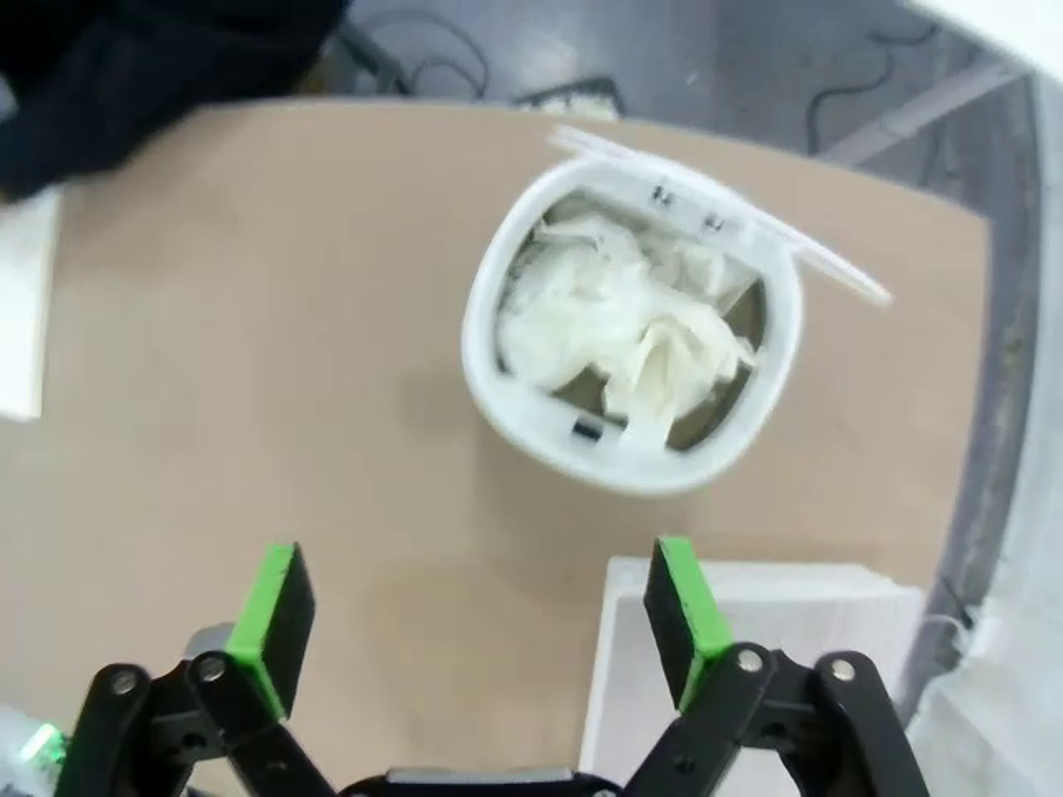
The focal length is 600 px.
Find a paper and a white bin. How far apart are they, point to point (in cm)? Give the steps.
Paper: at (27, 223), depth: about 34.7 cm
White bin: at (588, 447), depth: about 24.6 cm
Difference across the image: about 46.5 cm
Depth difference = 34.7 - 24.6 = 10.1 cm
Distance = sqrt(difference across the image^2 + depth difference^2) = sqrt(46.5^2 + 10.1^2) = 47.6 cm
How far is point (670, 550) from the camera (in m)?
0.128
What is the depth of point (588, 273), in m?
0.240
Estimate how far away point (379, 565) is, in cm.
39.2
